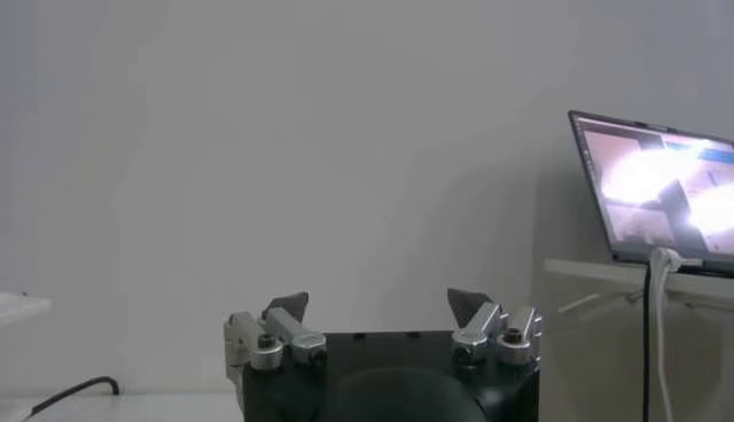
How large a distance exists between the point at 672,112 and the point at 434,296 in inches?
22.89

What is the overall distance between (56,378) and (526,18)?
0.900 m

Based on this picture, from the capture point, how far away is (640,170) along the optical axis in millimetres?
573

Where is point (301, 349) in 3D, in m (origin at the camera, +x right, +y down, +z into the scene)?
(-0.027, 0.052, 0.148)

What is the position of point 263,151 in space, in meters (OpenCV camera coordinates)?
(-0.157, -0.097, 0.558)

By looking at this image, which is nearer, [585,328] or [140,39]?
[140,39]

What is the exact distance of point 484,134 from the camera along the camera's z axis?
2.044 feet

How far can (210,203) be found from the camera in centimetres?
54.2

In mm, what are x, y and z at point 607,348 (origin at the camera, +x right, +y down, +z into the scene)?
(401, 220, 631)

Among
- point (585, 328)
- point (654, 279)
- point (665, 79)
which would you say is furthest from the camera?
point (665, 79)

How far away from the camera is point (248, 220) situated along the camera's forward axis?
54.9 centimetres

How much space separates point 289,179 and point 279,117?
0.310 ft

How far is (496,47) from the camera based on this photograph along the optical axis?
2.089 feet

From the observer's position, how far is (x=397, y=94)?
60.0 cm

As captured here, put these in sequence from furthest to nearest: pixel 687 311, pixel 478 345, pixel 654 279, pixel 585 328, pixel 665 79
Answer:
pixel 665 79, pixel 585 328, pixel 687 311, pixel 654 279, pixel 478 345

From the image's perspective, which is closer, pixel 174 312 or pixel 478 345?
pixel 478 345

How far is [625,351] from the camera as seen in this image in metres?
0.639

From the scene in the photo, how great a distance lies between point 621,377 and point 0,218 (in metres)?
0.966

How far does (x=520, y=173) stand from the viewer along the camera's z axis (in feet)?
2.068

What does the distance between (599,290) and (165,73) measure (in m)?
0.657

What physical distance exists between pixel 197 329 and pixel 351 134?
0.360 m

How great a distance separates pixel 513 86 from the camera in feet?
2.096
